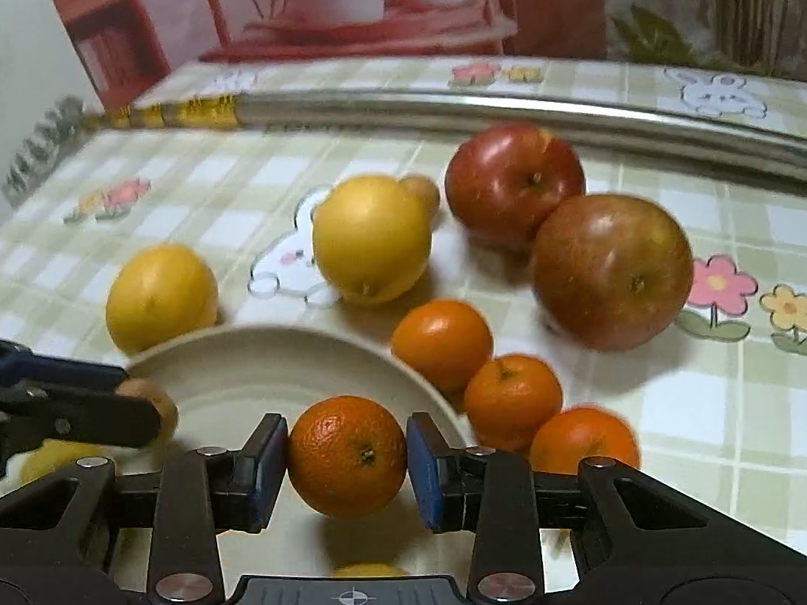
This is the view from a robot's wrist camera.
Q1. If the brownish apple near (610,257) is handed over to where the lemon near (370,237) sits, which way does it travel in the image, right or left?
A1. Left

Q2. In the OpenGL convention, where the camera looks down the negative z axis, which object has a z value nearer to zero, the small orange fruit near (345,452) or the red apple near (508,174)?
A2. The small orange fruit

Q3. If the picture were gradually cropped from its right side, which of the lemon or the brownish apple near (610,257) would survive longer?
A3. The lemon

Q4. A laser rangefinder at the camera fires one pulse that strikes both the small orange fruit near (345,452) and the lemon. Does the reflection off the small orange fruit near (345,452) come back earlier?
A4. Yes

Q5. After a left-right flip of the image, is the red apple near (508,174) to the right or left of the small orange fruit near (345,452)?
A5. Left

